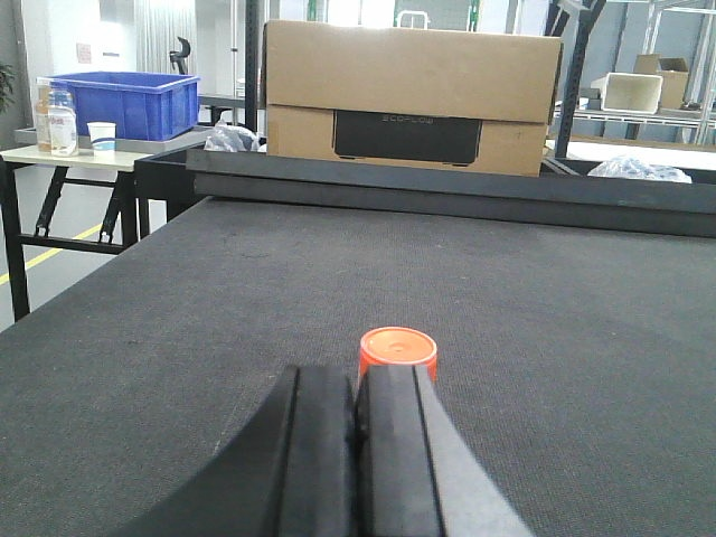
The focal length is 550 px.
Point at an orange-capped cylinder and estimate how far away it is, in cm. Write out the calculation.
Position in the image: (397, 352)
Edges: (359, 350), (436, 354)
Size in the image = √((436 − 359)² + (354 − 350)²) = 77 px
Real size ≈ 4.4 cm
Depth = focal length × real size / size in the image = 550 × 4.4 / 77 = 31.4 cm
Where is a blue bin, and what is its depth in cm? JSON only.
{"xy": [124, 101], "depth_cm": 148.0}
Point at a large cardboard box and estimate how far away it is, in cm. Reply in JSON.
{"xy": [408, 94], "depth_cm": 88.6}
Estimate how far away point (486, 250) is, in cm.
76.7
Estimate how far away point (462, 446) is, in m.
0.09
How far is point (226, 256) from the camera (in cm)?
68.2
